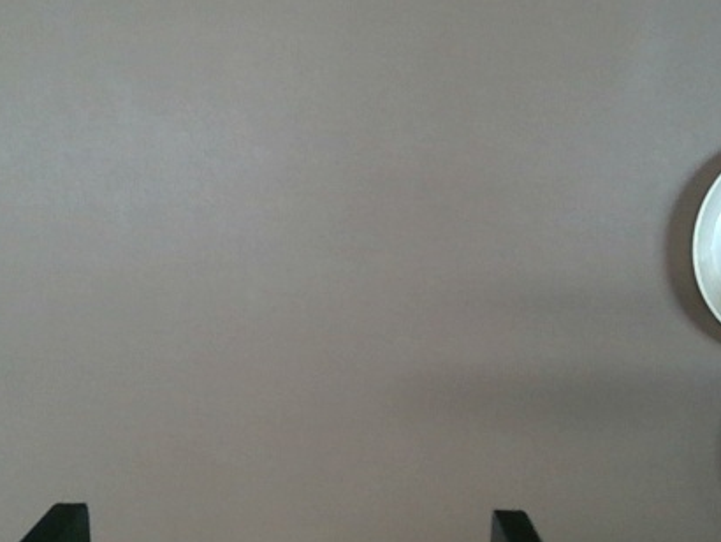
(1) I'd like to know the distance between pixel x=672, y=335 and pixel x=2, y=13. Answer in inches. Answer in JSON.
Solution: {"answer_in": 26}
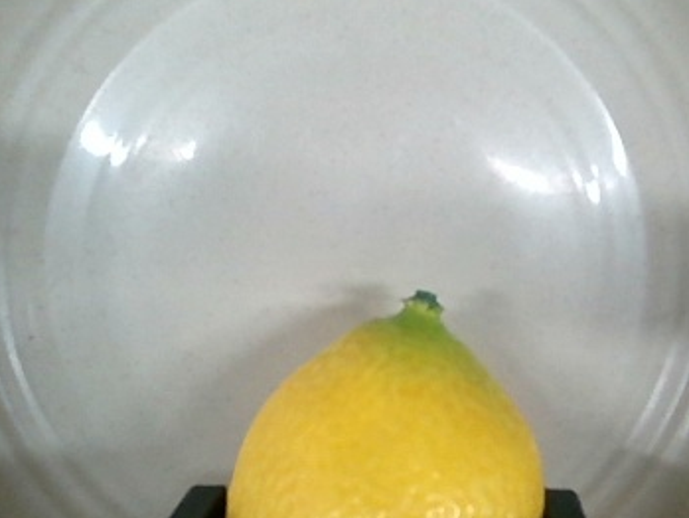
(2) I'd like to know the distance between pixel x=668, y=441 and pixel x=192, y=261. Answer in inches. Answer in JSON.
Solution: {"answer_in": 4}
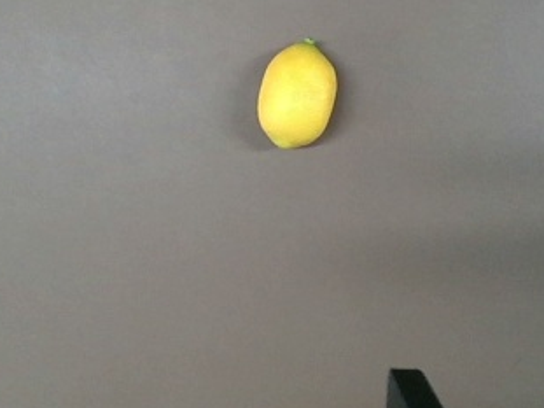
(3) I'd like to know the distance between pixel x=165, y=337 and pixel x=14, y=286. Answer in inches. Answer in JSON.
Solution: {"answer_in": 6}
